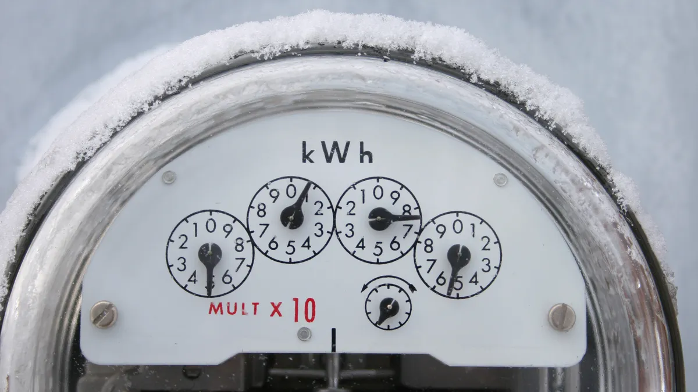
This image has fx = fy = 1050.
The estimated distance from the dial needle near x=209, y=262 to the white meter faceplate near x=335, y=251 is 3.0 centimetres.
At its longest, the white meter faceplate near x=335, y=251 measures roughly 11.6 centimetres.
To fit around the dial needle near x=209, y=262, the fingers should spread 0.5 centimetres.
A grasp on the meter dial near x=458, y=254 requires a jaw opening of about 2.1 centimetres.
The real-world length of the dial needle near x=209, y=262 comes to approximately 1.3 centimetres.
